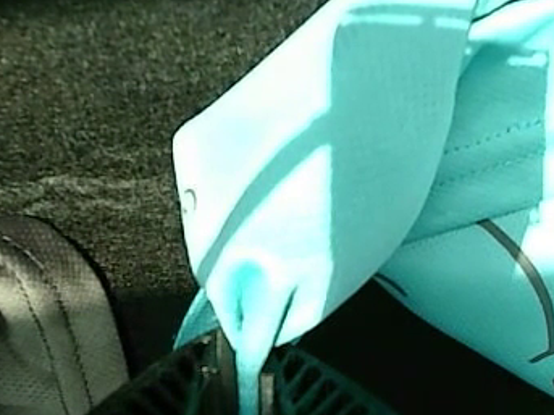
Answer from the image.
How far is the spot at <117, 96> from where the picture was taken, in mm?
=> 153 mm
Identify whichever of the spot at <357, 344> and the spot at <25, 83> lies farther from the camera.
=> the spot at <357, 344>
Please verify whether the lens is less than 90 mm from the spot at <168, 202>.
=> no
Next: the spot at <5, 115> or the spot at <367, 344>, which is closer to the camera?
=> the spot at <5, 115>
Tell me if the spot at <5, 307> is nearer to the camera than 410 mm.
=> yes
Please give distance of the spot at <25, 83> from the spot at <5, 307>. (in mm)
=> 55 mm
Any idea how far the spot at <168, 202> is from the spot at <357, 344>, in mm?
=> 59 mm
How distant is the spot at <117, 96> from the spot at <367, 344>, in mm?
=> 84 mm
